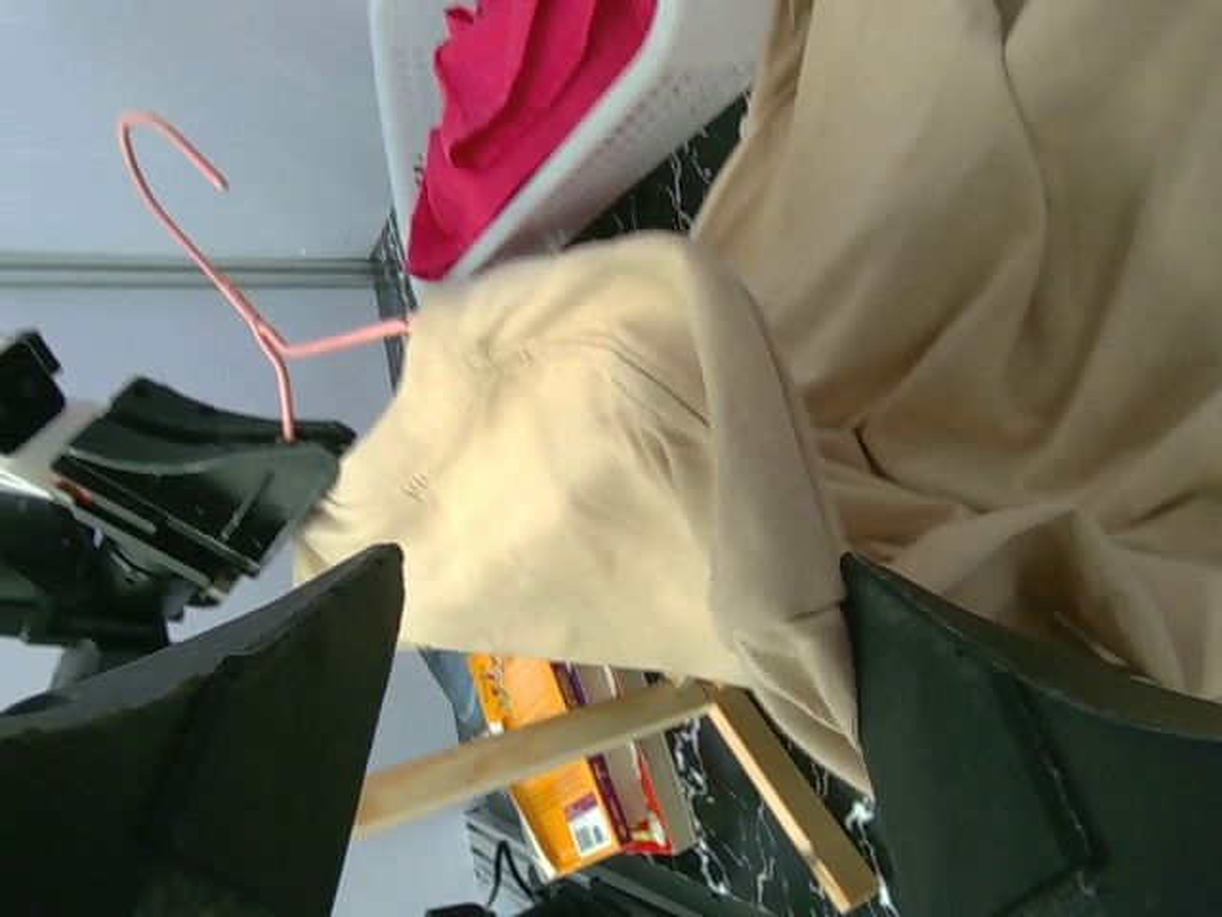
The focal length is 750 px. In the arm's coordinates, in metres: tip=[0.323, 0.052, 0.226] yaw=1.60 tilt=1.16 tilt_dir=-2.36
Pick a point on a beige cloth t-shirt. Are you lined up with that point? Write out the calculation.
Beige cloth t-shirt: pixel (927, 352)
Where the gripper would land, going straight down: (1101, 476)
Gap right in the picture ≈ -0.052 m
Gap up in the picture ≈ 0.044 m
Picture right, in the arm's axes = (cos(yaw), sin(yaw)) = (cos(1.60), sin(1.60)) = (-0.029, 1.000)
Picture up, in the arm's axes = (-sin(yaw), cos(yaw)) = (-1.000, -0.029)
Move = gap right * picture right + gap up * picture up = -0.052 * (-0.029, 1.000) + 0.044 * (-1.000, -0.029) = (-0.042, -0.053) m
Goal = tip + move = (0.323, 0.052) + (-0.042, -0.053) = (0.281, -0.001) m
Length of the move = sqrt((-0.042)^2 + (-0.053)^2) = 0.068 m
Lined up (within 0.02 m)? 0.068 >= 0.02, so no
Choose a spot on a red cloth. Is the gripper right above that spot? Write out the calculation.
Red cloth: pixel (524, 67)
Where the gripper would land, going straight down: (1101, 476)
Gap right in the picture ≈ -0.282 m
Gap up in the picture ≈ 0.207 m
Picture right, in the arm's axes = (cos(yaw), sin(yaw)) = (cos(1.60), sin(1.60)) = (-0.029, 1.000)
Picture up, in the arm's axes = (-sin(yaw), cos(yaw)) = (-1.000, -0.029)
Move = gap right * picture right + gap up * picture up = -0.282 * (-0.029, 1.000) + 0.207 * (-1.000, -0.029) = (-0.199, -0.288) m
Goal = tip + move = (0.323, 0.052) + (-0.199, -0.288) = (0.124, -0.236) m
Length of the move = sqrt((-0.199)^2 + (-0.288)^2) = 0.350 m
Lined up (within 0.02 m)? 0.350 >= 0.02, so no
